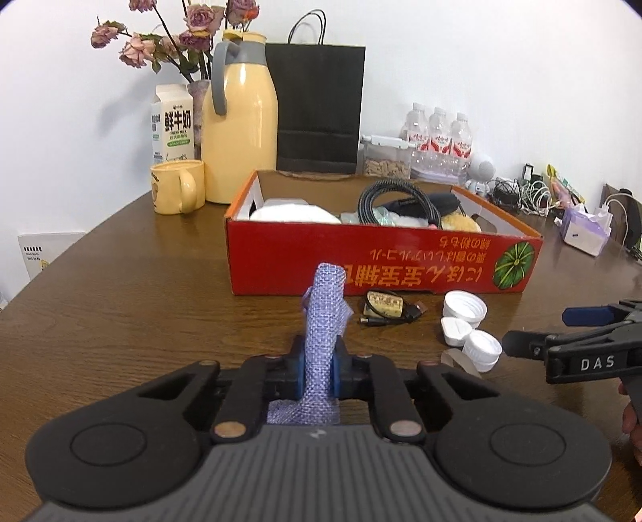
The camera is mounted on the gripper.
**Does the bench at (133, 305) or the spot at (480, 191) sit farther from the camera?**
The spot at (480, 191).

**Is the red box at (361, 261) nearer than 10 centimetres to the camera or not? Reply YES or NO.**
NO.

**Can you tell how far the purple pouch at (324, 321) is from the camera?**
Approx. 12.9 centimetres.

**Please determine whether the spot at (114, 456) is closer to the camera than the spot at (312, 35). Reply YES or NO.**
YES.

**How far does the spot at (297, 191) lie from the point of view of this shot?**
Approx. 44.4 centimetres.

